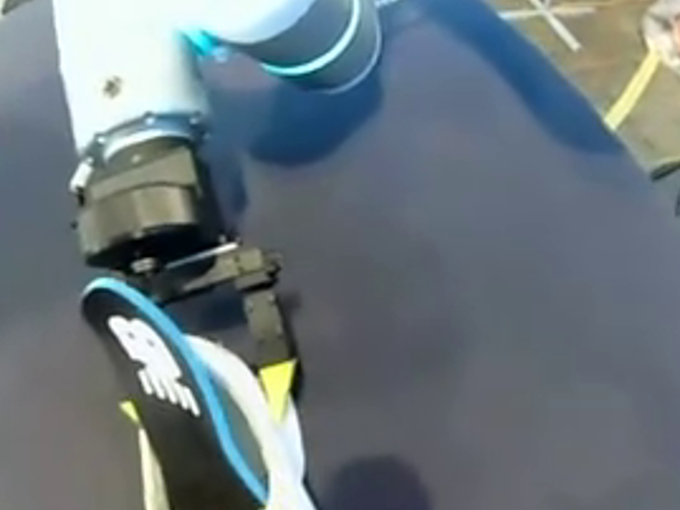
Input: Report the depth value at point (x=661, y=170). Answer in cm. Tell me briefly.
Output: Point (x=661, y=170) is at a depth of 95.2 centimeters.
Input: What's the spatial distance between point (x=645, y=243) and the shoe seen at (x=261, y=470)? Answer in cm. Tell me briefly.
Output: Point (x=645, y=243) and the shoe seen at (x=261, y=470) are 36.0 centimeters apart.
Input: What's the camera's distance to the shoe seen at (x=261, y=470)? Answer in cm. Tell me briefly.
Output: The range from the camera to the shoe seen at (x=261, y=470) is 26.0 centimeters.
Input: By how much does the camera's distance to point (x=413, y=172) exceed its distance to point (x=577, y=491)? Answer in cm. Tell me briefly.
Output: The extra depth of point (x=413, y=172) over point (x=577, y=491) is 14.5 centimeters.
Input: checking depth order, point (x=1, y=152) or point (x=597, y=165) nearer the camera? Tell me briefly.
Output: For point (x=1, y=152) versus point (x=597, y=165), closer to the camera is point (x=597, y=165).
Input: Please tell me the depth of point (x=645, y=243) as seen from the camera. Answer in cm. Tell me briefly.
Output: The camera is separated from point (x=645, y=243) by 40.7 centimeters.
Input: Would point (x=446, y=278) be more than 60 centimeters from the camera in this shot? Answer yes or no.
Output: No
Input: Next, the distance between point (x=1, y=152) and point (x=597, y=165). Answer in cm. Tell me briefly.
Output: The distance separating point (x=1, y=152) and point (x=597, y=165) is roughly 64.0 centimeters.
